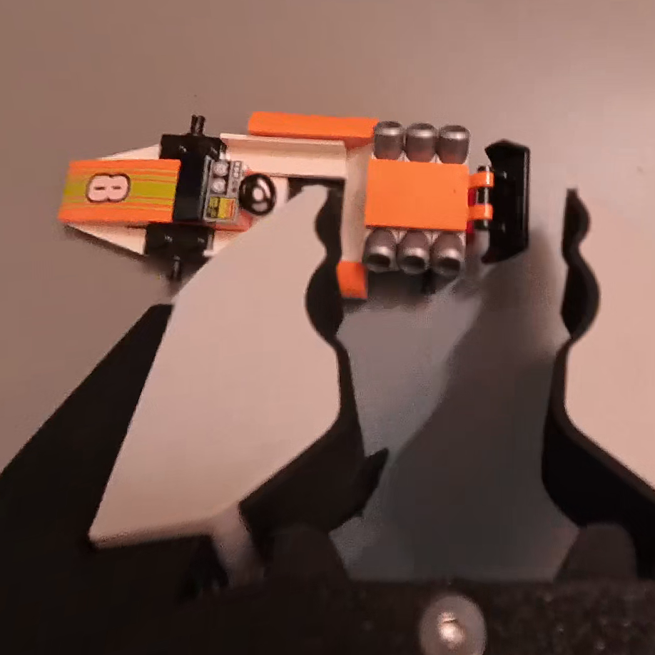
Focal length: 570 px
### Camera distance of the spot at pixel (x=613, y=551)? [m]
approx. 0.058m

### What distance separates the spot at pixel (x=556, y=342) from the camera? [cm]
approx. 14.8cm

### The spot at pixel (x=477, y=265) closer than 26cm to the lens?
yes

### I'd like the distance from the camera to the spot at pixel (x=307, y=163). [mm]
approx. 153mm

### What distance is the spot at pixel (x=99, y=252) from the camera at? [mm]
approx. 171mm

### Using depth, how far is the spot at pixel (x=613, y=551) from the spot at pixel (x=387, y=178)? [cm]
approx. 9.6cm

